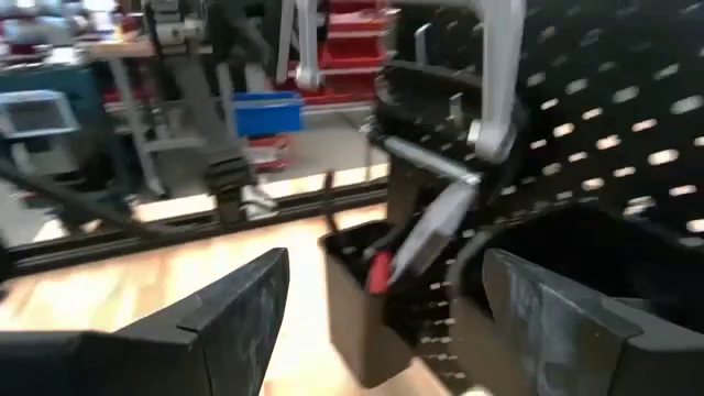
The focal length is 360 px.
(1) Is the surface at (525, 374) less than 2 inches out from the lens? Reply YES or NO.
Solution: NO.
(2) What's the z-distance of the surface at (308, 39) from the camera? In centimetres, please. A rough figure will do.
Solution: Approximately 26 centimetres.
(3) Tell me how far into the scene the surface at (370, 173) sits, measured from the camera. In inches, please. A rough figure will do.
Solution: Approximately 35 inches.
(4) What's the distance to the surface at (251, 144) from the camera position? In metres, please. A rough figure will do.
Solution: Approximately 2.83 metres.
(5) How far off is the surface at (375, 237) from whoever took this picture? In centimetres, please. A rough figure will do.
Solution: Approximately 37 centimetres.
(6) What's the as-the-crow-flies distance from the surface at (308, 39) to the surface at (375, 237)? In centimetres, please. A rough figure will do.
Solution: Approximately 20 centimetres.
